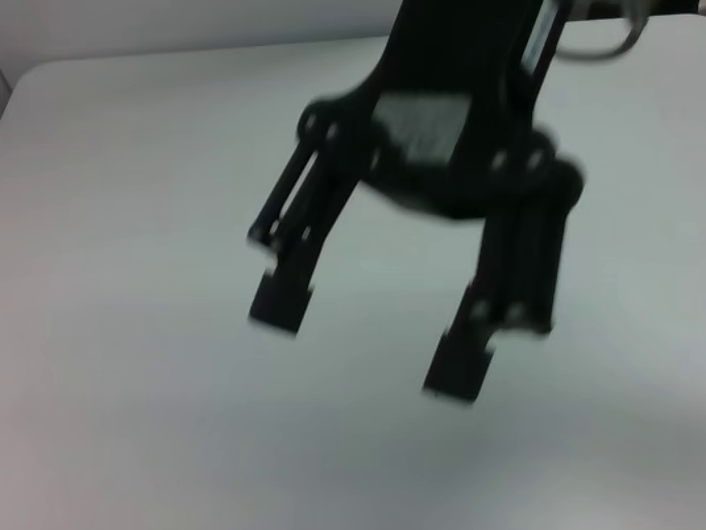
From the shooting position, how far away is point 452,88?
0.256m

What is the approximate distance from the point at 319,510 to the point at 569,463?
6.21 inches

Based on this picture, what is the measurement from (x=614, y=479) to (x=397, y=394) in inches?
5.64

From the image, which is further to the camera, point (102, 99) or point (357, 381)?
point (102, 99)

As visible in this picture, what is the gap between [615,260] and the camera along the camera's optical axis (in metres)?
0.589

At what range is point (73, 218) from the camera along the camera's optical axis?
26.55 inches

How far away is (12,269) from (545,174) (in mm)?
518

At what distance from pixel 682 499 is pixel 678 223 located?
21.3cm

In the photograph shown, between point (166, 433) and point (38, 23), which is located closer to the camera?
point (166, 433)

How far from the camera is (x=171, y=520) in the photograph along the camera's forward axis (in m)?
0.504

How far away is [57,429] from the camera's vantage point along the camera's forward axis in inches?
21.70

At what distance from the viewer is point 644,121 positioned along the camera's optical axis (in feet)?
2.206

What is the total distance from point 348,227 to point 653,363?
23.9cm

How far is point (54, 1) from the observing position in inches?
31.47

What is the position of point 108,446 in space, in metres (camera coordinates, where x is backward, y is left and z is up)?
(-0.539, 0.164, -0.122)

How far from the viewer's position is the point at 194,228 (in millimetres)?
650

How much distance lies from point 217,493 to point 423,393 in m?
0.148

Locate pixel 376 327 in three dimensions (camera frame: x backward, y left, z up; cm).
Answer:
(-57.0, -1.6, -4.4)

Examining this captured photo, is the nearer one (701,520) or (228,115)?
(701,520)

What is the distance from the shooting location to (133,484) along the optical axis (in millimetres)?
521

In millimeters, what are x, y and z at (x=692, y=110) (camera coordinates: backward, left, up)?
(-675, -277, 126)
